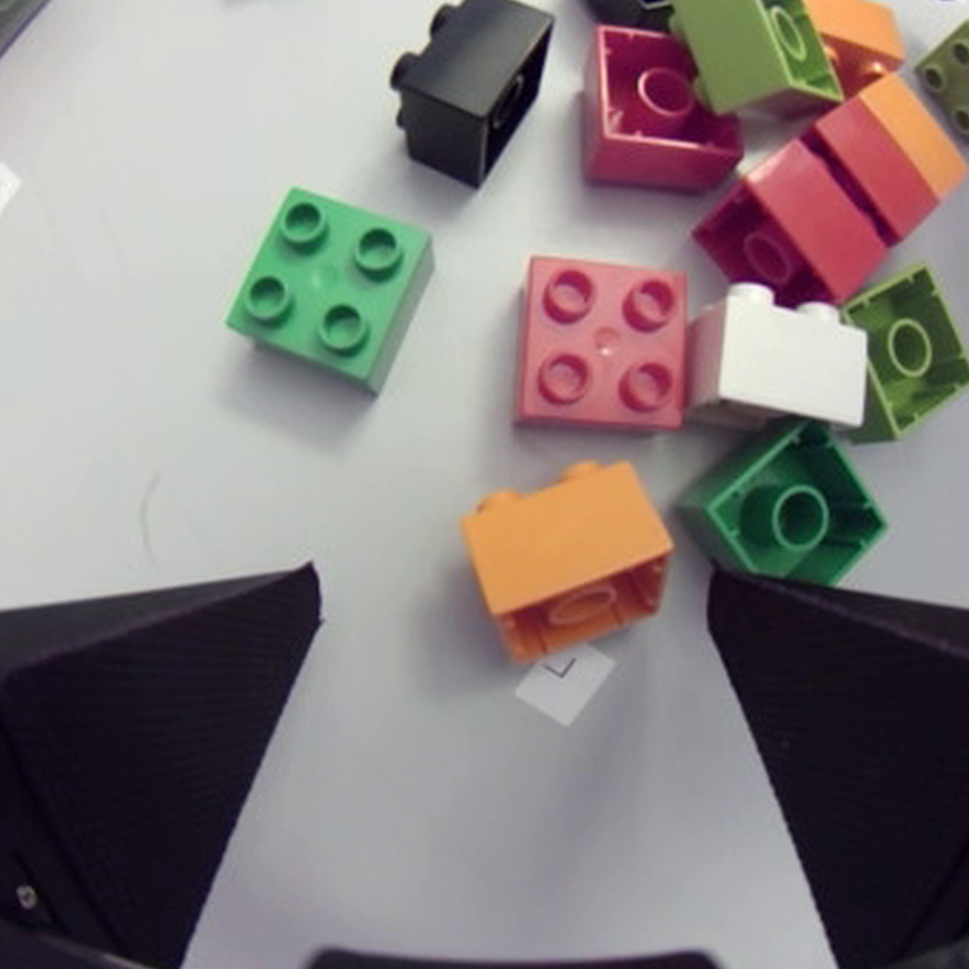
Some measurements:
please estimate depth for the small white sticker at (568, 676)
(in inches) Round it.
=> 5
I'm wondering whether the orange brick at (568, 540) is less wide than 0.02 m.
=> no
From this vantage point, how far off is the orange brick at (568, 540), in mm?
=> 103
